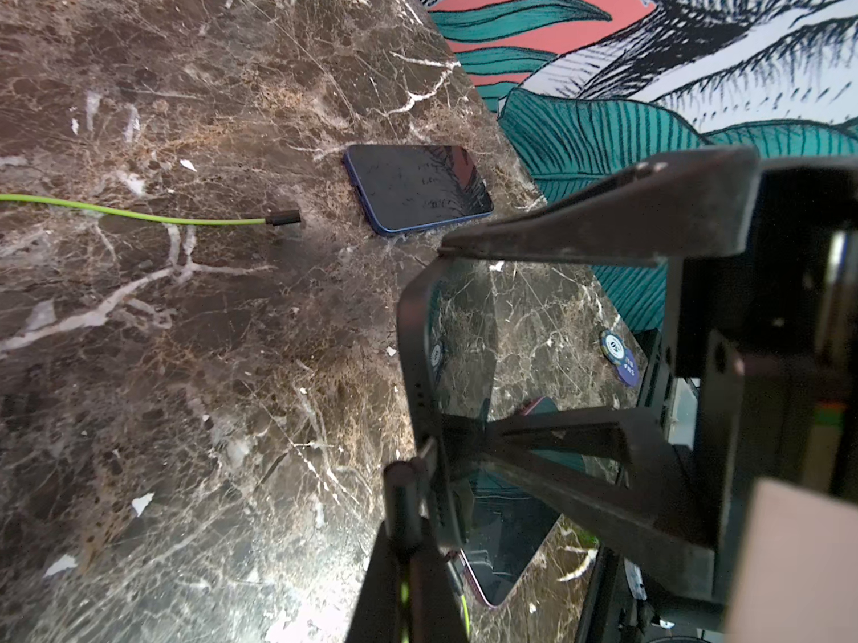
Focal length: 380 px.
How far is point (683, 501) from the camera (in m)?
0.112
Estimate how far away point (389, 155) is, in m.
0.312
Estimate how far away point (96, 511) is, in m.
0.150
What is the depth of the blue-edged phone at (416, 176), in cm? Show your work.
Physical span: about 7.5 cm
Edges: (410, 145), (426, 228)
Apparent span = sqrt((426 - 410)^2 + (228 - 145)^2) = 85 px
Distance = focal length * physical span / apparent span = 380 * 7.5 / 85 = 33.5 cm
